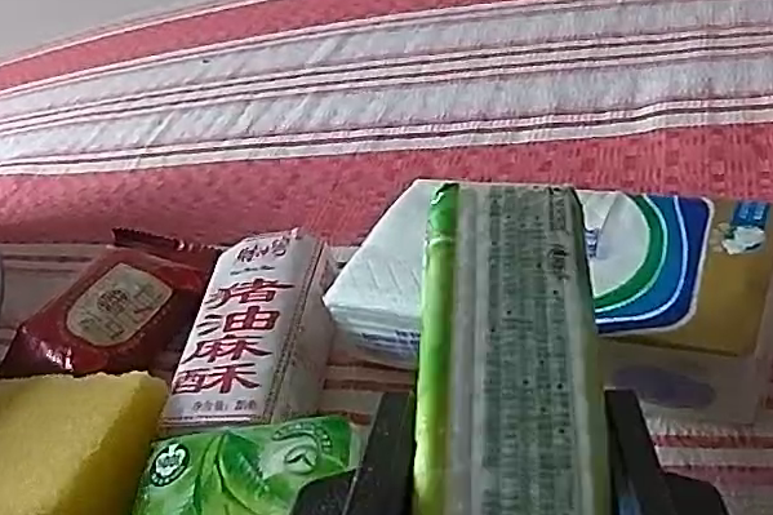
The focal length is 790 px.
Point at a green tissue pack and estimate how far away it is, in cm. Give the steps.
Location: (512, 377)
Opposite edges: (414, 434), (607, 443)
Size in pixels = √((607 − 414)² + (443 − 434)²) = 193 px
True size ≈ 2.5 cm
Depth = focal length × true size / size in pixels = 790 × 2.5 / 193 = 10.2 cm
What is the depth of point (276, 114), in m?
0.334
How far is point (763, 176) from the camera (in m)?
0.224
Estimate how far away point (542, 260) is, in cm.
11.9
